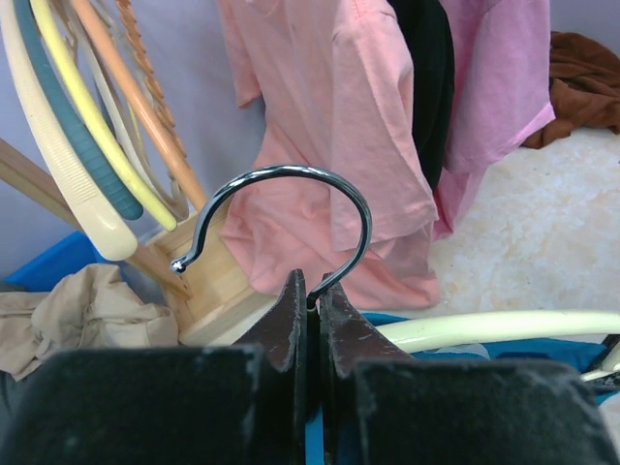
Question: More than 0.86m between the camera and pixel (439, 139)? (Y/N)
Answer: N

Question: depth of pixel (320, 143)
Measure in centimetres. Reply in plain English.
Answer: Pixel (320, 143) appears at a camera distance of 48.6cm.

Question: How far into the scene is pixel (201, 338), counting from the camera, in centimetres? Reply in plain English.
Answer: Relative to the camera, pixel (201, 338) sits at a depth of 61.3cm.

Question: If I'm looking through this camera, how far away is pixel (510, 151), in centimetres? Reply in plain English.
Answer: The camera sees pixel (510, 151) at a depth of 44.0cm.

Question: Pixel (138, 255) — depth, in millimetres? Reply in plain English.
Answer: The distance from the camera to pixel (138, 255) is 552mm.

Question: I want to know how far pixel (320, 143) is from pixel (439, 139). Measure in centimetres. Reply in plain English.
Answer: The direct distance between pixel (320, 143) and pixel (439, 139) works out to 15.9cm.

